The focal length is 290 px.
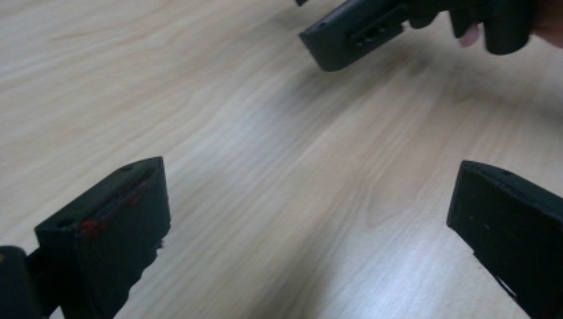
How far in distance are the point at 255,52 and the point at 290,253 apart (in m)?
0.144

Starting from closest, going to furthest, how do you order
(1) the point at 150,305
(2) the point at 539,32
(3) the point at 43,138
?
(1) the point at 150,305
(3) the point at 43,138
(2) the point at 539,32

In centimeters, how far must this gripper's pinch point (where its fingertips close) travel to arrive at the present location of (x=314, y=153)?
6.3

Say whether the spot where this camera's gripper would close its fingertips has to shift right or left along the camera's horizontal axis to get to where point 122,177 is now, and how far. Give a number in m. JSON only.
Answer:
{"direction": "left", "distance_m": 0.049}

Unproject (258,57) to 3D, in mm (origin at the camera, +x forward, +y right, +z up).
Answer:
(209, -17, 74)

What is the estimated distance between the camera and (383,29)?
0.122 metres

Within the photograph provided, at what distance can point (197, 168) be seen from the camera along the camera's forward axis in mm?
158

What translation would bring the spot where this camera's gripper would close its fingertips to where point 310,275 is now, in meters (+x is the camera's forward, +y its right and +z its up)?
(0.025, 0.004, -0.048)

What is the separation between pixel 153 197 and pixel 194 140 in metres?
0.095

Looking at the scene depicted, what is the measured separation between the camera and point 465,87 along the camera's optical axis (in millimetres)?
229

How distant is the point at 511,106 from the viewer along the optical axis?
0.225 metres

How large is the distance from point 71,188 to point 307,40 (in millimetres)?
134

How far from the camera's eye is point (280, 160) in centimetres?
16.9

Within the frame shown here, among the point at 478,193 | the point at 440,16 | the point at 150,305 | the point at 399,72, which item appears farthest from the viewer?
the point at 440,16

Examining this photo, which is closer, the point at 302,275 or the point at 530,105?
the point at 302,275

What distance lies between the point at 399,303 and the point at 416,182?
7.2 centimetres

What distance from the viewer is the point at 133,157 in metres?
0.155

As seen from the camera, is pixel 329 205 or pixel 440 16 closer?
pixel 329 205

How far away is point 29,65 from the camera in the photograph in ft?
0.574

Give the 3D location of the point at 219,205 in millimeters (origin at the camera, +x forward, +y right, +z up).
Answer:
(149, -32, -24)

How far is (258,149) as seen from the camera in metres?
0.170

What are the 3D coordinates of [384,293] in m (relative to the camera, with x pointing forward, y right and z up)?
(0.140, 0.050, -0.065)

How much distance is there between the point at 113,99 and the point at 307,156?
0.398 feet

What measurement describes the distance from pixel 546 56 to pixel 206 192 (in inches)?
12.91

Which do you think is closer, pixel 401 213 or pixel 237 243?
pixel 237 243

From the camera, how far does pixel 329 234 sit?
15.1 cm

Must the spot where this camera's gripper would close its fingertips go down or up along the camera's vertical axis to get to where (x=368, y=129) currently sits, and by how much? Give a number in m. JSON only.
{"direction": "up", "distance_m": 0.027}
